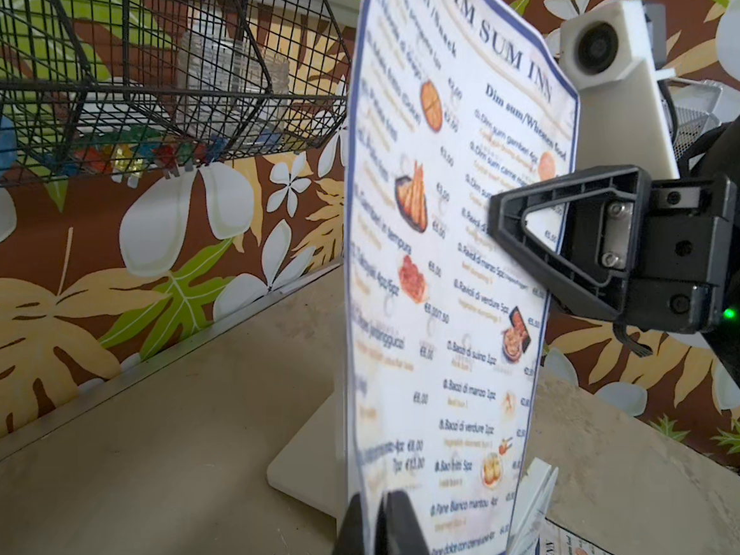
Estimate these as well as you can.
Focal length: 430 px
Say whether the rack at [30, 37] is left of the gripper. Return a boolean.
True
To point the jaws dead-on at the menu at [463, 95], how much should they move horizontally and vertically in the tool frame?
Right: 2.8 centimetres and up: 7.3 centimetres.
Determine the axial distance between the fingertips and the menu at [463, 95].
9.4 centimetres.
